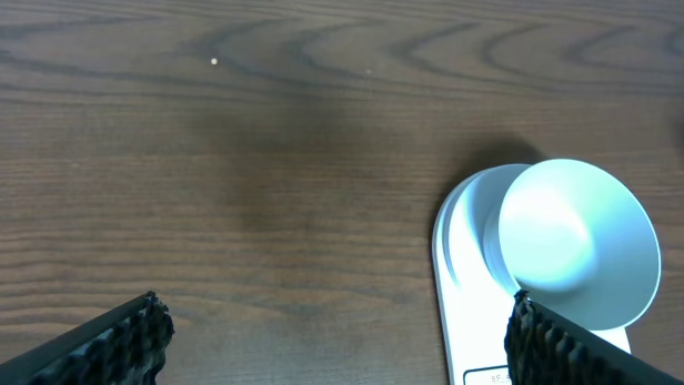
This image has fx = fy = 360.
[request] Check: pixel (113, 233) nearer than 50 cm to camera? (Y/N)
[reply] Y
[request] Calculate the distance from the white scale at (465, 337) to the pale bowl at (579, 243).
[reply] about 12.1 cm
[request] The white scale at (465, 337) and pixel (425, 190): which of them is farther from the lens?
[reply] pixel (425, 190)
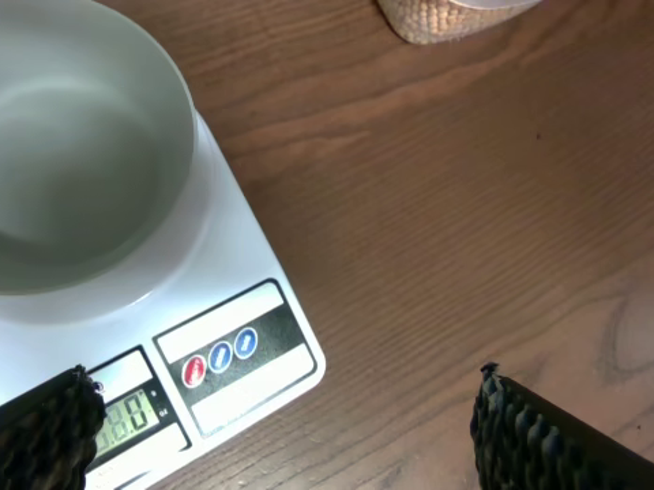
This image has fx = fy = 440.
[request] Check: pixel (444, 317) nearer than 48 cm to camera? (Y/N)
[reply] Y
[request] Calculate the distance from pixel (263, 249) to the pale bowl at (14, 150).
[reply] about 12.4 cm
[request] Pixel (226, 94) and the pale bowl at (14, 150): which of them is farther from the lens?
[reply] pixel (226, 94)
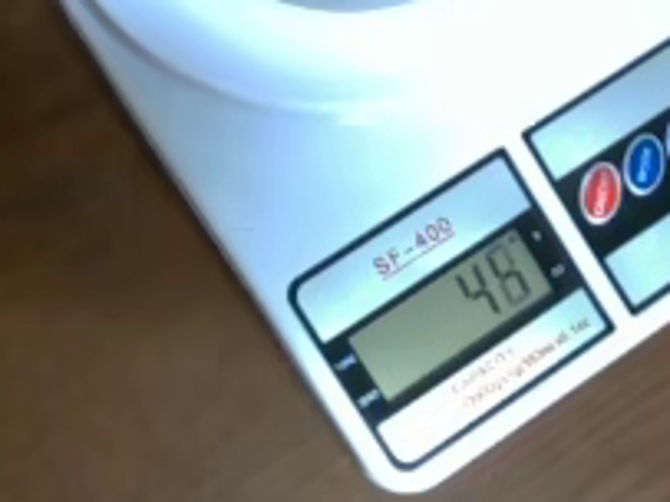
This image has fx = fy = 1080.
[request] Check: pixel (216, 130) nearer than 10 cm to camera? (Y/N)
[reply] N
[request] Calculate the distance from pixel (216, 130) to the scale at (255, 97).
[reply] about 1.5 cm
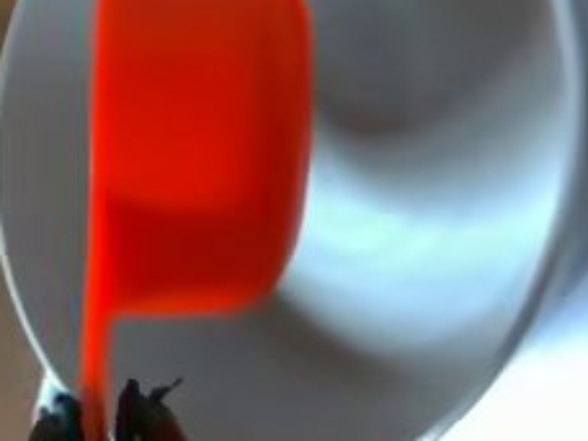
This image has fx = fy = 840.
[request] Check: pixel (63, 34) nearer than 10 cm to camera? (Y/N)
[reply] N
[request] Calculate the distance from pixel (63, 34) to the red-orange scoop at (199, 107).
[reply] about 8.9 cm
